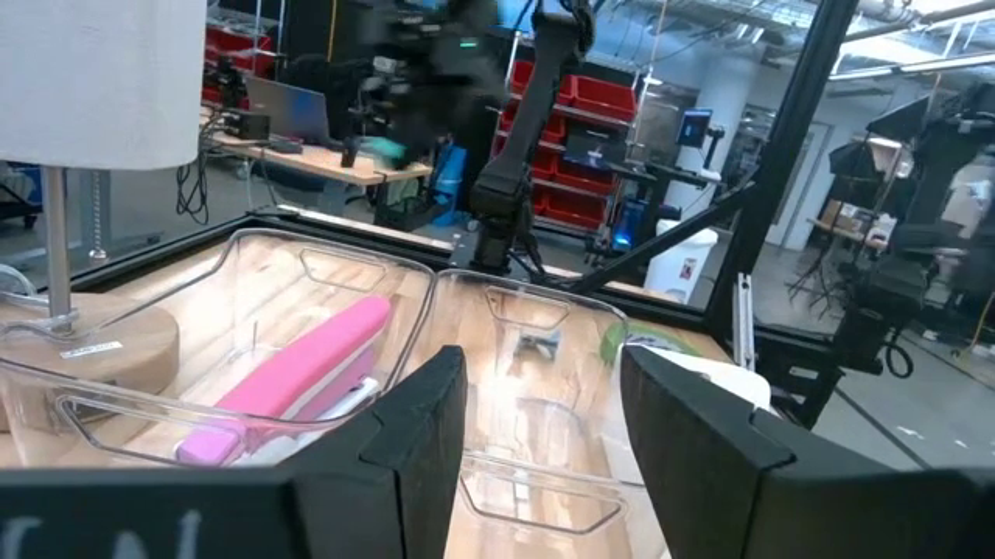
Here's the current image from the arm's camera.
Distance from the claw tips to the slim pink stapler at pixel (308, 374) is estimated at 248 mm.
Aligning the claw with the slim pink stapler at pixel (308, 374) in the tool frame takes 133 mm left and 106 mm down.
